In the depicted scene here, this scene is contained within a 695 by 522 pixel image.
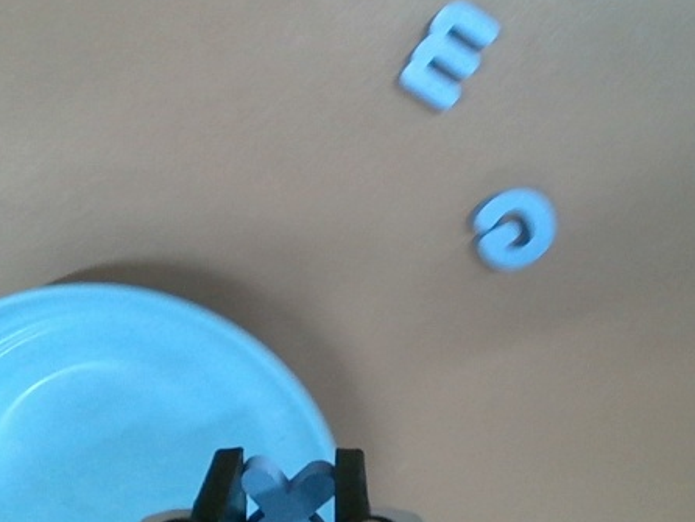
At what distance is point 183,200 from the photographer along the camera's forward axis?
0.246 metres

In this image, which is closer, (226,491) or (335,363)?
(226,491)

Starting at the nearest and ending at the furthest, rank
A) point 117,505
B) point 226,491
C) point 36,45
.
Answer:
point 226,491 < point 36,45 < point 117,505

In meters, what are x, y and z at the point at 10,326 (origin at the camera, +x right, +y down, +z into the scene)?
(-0.136, 0.026, 0.237)

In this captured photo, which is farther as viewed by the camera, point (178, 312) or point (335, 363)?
point (335, 363)

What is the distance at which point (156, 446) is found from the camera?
0.852 feet

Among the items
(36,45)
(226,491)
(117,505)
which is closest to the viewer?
(226,491)

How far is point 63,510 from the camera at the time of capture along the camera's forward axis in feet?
0.863

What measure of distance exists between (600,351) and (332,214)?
0.134m

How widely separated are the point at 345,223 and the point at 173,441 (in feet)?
0.395

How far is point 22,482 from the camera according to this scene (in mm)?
259

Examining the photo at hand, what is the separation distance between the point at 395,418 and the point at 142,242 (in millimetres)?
134

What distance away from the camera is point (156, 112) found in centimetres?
23.9

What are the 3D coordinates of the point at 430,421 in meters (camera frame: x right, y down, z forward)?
(0.037, 0.072, 0.272)

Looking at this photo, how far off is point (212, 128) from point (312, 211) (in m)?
0.052

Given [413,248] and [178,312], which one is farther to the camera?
[413,248]

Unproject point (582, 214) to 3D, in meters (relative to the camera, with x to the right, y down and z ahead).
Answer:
(0.099, -0.020, 0.257)

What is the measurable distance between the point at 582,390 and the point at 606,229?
73mm

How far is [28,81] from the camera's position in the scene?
9.19 inches

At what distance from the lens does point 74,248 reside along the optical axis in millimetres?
248

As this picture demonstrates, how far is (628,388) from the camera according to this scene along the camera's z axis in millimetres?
275

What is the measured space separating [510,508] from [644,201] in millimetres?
152

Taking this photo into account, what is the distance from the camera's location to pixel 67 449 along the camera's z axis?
258mm
